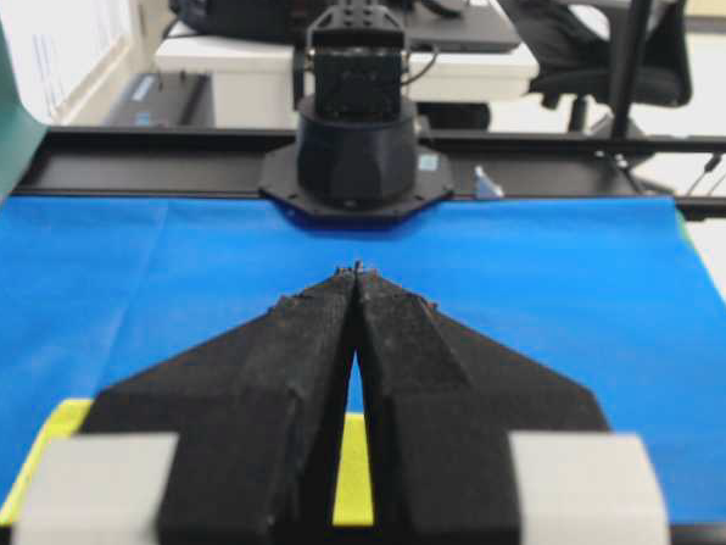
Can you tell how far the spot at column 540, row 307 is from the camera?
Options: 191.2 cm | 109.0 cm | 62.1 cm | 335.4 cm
62.1 cm
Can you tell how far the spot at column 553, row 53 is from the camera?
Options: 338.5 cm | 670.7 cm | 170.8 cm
170.8 cm
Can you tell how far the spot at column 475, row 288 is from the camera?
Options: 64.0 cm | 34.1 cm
64.0 cm
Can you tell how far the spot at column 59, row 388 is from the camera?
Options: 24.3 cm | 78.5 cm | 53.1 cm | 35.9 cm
53.1 cm
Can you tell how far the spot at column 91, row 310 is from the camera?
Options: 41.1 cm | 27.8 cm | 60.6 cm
60.6 cm
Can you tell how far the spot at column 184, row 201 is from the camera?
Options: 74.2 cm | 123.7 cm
74.2 cm
